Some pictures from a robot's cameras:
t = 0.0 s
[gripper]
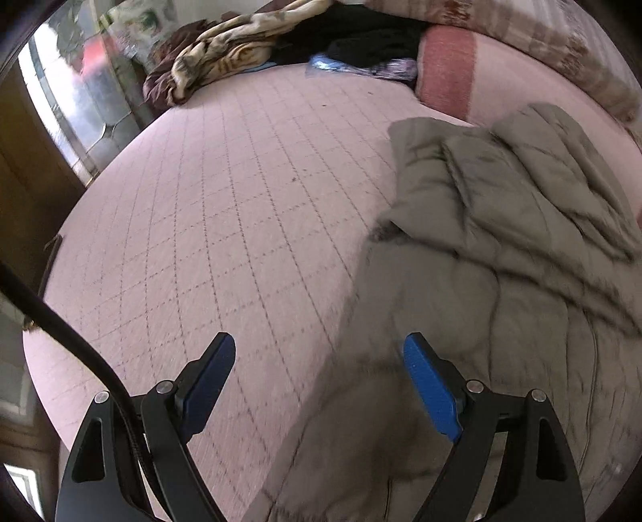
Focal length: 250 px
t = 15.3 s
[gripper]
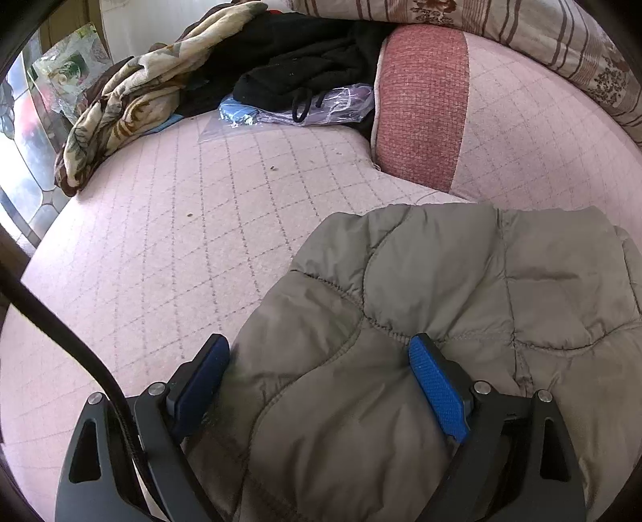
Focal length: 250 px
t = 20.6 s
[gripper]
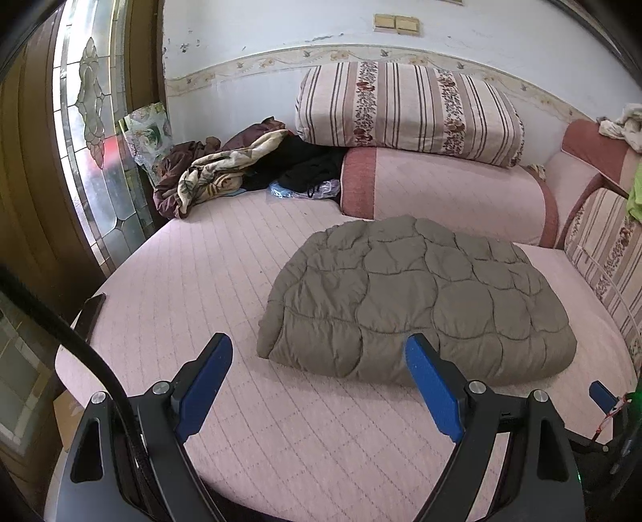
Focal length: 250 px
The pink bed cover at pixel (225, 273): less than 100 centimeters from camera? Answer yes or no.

yes

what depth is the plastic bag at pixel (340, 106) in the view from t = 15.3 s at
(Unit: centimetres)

28.0 centimeters

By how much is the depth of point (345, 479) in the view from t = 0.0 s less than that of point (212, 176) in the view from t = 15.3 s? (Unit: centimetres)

15.3 centimeters

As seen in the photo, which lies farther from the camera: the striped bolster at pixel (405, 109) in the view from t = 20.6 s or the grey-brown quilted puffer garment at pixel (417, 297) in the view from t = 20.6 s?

the striped bolster

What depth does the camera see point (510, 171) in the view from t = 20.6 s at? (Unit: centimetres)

61.6 centimeters

